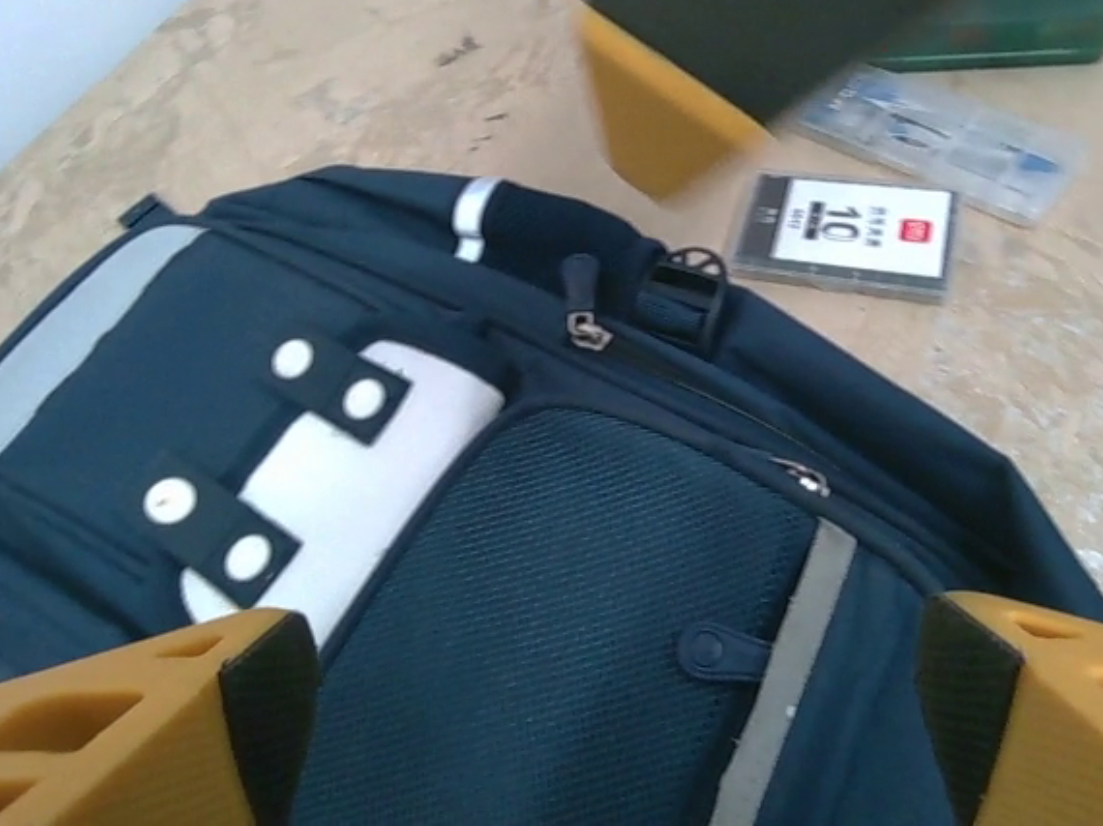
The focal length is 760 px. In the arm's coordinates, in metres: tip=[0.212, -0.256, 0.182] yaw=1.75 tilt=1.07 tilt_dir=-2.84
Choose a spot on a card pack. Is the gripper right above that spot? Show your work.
Card pack: at (846, 236)
Spot straight below the gripper: (695, 741)
Error right in the image ≈ 0.070 m
Error up in the image ≈ 0.194 m
Image right, in the arm's axes = (cos(yaw), sin(yaw)) = (cos(1.75), sin(1.75)) = (-0.178, 0.984)
Image up, in the arm's axes = (-sin(yaw), cos(yaw)) = (-0.984, -0.178)
Move = error right · image right + error up · image up = 0.070 · (-0.178, 0.984) + 0.194 · (-0.984, -0.178) = (-0.203, 0.034) m
Target = tip + move = (0.212, -0.256) + (-0.203, 0.034) = (0.009, -0.222) m
Length of the move = √((-0.203)² + 0.034²) = 0.206 m
Lined up (within 0.02 m)? 0.206 ≥ 0.02, so no
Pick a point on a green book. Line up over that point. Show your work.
Green book: at (1016, 4)
Spot straight below the gripper: (695, 741)
Error right in the image ≈ 0.164 m
Error up in the image ≈ 0.307 m
Image right, in the arm's axes = (cos(yaw), sin(yaw)) = (cos(1.75), sin(1.75)) = (-0.178, 0.984)
Image up, in the arm's axes = (-sin(yaw), cos(yaw)) = (-0.984, -0.178)
Move = error right · image right + error up · image up = 0.164 · (-0.178, 0.984) + 0.307 · (-0.984, -0.178) = (-0.331, 0.107) m
Target = tip + move = (0.212, -0.256) + (-0.331, 0.107) = (-0.119, -0.149) m
Length of the move = √((-0.331)² + 0.107²) = 0.348 m
Lined up already (within 0.02 m)? 0.348 ≥ 0.02, so no
